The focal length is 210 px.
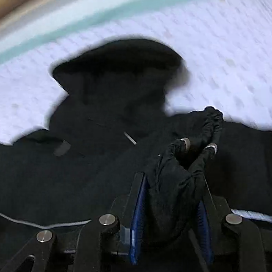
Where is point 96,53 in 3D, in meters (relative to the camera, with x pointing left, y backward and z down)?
(0.088, -0.423, -0.173)

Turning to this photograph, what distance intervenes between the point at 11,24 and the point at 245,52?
92.3cm

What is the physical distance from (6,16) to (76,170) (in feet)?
2.724

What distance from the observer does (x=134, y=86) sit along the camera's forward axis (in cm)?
39.9

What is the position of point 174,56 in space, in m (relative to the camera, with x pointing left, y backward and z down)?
(-0.069, -0.372, -0.149)

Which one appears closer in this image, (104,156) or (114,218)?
(114,218)

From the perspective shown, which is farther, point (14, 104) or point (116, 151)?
point (14, 104)

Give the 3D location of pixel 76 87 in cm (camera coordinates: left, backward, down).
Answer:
(12.7, -42.5, -9.9)

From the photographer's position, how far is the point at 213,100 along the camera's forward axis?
0.355m

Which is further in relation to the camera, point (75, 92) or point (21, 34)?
point (21, 34)

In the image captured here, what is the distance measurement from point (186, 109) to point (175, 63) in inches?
3.69

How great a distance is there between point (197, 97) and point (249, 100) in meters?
0.094

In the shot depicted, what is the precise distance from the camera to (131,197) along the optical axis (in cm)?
10.1

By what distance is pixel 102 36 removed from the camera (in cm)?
61.6

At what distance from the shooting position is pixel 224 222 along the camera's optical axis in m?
0.076

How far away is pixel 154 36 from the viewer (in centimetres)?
53.9

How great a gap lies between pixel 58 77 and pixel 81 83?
0.063 meters

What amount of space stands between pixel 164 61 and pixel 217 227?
355 millimetres

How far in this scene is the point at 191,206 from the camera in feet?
0.325

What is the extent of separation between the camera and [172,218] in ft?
0.338

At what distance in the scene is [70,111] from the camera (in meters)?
0.393

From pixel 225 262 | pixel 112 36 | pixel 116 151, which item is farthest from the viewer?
pixel 112 36

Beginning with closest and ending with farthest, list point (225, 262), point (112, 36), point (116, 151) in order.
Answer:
point (225, 262) < point (116, 151) < point (112, 36)
